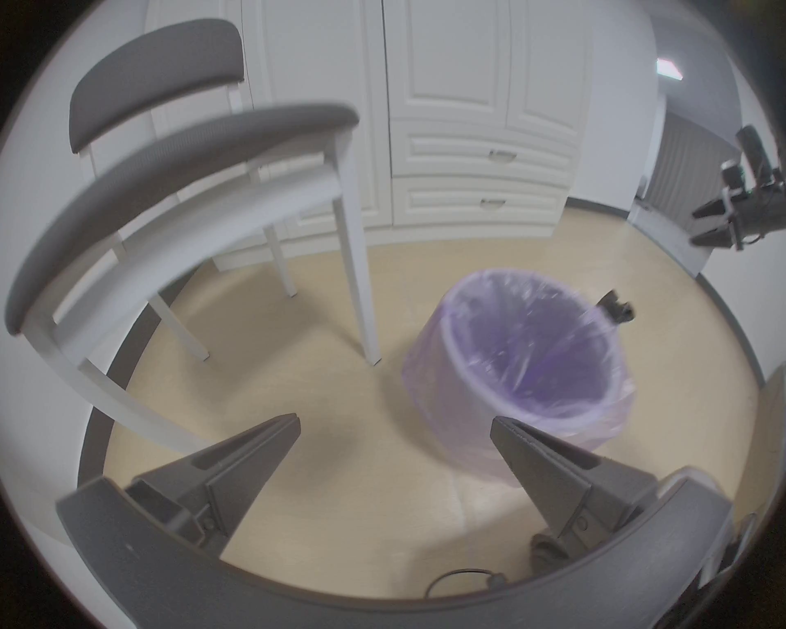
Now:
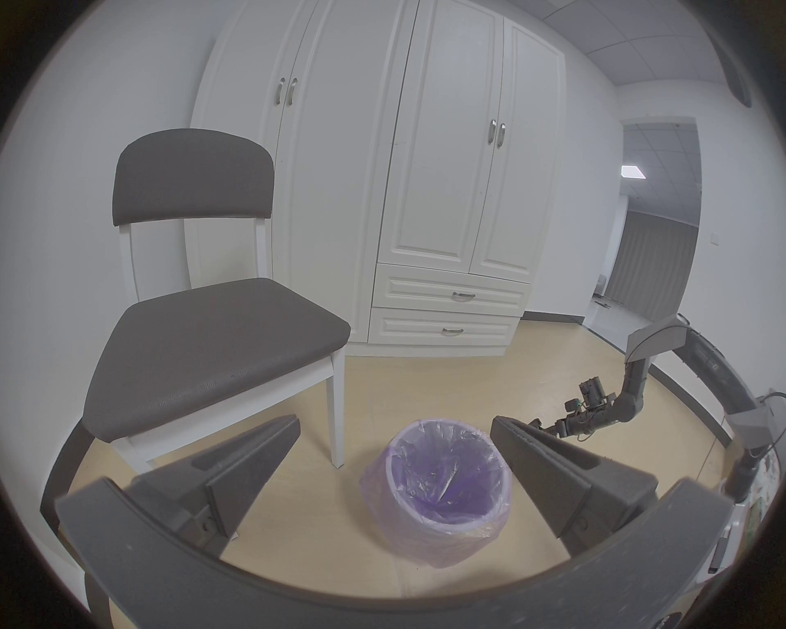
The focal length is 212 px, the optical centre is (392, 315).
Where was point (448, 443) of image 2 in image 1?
[524, 302]
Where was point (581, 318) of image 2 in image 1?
[626, 213]
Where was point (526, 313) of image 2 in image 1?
[570, 199]
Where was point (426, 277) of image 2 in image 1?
[454, 131]
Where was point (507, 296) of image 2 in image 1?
[553, 160]
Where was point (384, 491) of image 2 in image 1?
[443, 374]
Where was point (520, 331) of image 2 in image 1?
[566, 217]
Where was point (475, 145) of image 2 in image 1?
out of view
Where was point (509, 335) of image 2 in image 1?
[557, 213]
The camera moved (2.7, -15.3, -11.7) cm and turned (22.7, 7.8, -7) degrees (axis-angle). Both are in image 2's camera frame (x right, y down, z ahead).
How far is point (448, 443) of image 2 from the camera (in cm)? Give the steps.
Same point in image 1: (524, 302)
Lens distortion: too large to triangulate
Depth by eye ≈ 40.5 cm
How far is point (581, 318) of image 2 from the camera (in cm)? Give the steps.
Same point in image 1: (626, 213)
Lens distortion: too large to triangulate
Depth by eye ≈ 193.1 cm
